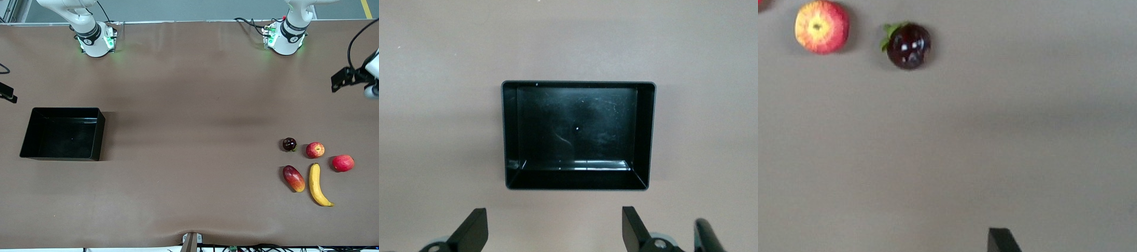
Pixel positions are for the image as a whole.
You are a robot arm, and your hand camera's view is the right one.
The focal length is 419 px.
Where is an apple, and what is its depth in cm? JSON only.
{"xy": [821, 27], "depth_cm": 51.6}
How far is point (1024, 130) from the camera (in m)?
0.594
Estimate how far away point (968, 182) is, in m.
0.615
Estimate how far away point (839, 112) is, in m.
0.603
